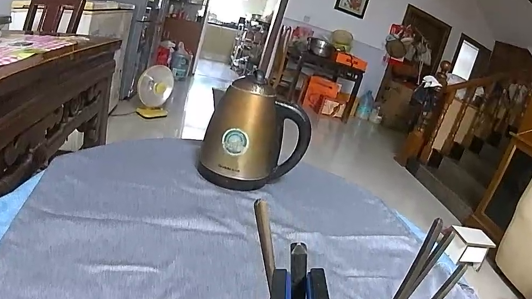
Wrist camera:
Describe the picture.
A bronze electric kettle with a black handle stands on a table covered with a grey-blue cloth, in a tiled room with a fan, wooden furniture and a staircase behind it.
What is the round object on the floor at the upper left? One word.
Fan
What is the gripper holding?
Nothing that can be clearly seen
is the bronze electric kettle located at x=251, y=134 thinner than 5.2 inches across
no
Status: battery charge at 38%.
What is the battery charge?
The battery charge is 38%.
